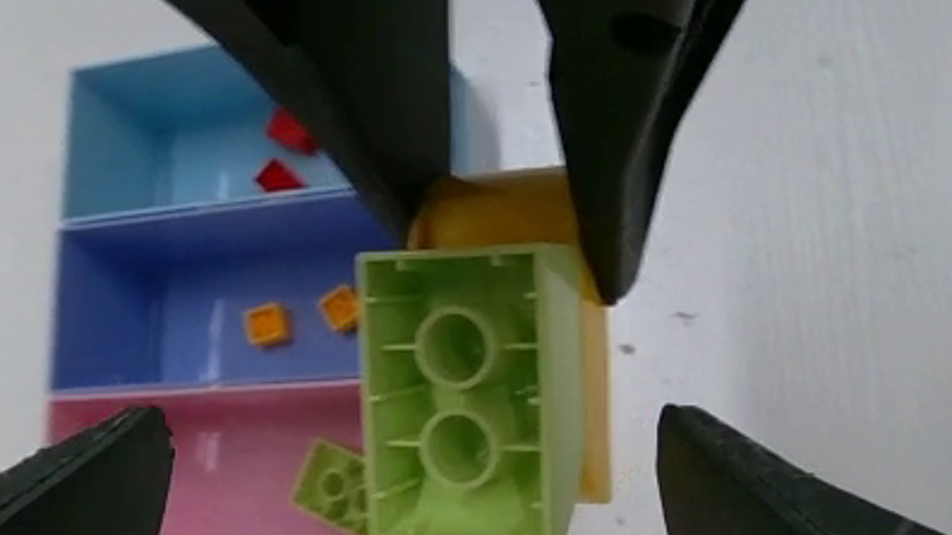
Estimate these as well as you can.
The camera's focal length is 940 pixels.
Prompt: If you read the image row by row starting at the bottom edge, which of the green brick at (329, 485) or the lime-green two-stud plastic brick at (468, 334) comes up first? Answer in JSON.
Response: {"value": "the green brick"}

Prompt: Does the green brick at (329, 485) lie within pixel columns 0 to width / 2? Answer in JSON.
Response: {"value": "yes"}

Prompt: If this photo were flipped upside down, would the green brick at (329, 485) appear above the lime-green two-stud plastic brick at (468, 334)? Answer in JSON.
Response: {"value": "yes"}

